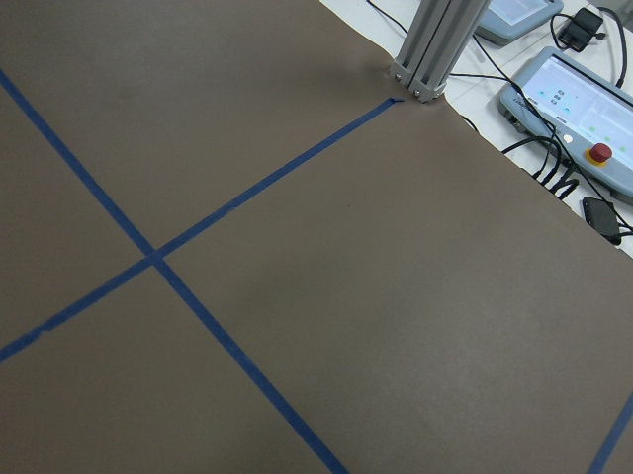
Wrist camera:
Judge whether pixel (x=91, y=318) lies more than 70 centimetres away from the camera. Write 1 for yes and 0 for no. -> 0
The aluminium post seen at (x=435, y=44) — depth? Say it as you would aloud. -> fifty-two centimetres
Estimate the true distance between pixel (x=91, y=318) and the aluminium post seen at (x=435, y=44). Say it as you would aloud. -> forty-five centimetres
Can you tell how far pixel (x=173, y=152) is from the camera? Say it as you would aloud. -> forty-seven centimetres
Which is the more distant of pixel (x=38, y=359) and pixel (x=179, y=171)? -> pixel (x=179, y=171)
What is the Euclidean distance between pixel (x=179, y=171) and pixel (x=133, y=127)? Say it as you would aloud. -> seven centimetres
